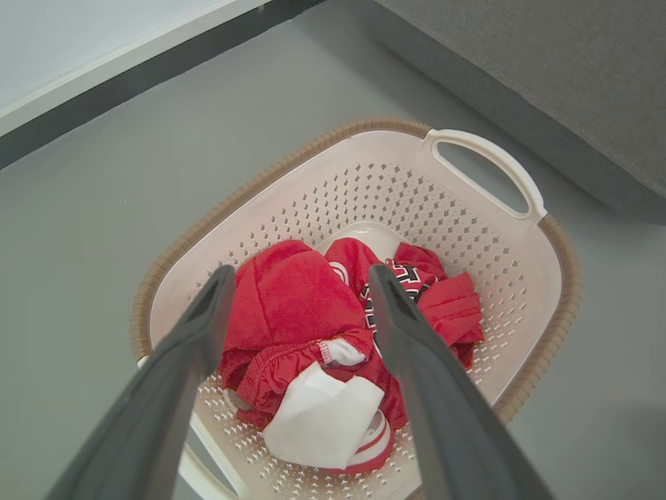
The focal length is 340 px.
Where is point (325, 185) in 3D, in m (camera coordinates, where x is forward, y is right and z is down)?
(0.328, -0.008, -0.063)

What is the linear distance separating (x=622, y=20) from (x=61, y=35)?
1.871 ft

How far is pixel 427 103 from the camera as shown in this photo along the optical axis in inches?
19.81

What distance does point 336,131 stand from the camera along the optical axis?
0.954ft

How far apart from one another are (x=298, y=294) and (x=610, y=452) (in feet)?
1.126

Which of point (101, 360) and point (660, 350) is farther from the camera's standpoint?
point (660, 350)

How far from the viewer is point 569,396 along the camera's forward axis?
1.144ft

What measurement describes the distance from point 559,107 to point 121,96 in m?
0.548

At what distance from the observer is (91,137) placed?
1.429 feet

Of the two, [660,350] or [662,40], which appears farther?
[660,350]

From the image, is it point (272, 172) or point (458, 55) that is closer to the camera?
point (272, 172)

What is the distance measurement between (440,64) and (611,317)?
358 mm

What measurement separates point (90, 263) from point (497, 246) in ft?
1.427

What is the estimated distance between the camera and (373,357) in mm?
279

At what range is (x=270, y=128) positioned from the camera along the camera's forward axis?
46.6 cm

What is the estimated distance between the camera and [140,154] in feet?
1.415

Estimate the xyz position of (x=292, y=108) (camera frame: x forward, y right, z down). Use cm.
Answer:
(48.4, -5.8, -20.3)

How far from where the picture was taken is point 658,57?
0.913ft

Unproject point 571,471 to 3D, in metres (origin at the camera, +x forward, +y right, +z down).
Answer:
(0.320, 0.229, 0.211)

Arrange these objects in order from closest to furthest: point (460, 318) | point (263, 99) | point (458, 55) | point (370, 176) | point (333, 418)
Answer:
point (333, 418) → point (460, 318) → point (370, 176) → point (458, 55) → point (263, 99)

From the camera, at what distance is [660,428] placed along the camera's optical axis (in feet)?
1.120

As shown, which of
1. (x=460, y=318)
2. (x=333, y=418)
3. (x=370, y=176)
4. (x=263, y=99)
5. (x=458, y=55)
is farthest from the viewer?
(x=263, y=99)

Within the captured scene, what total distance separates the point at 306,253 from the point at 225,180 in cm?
18.3
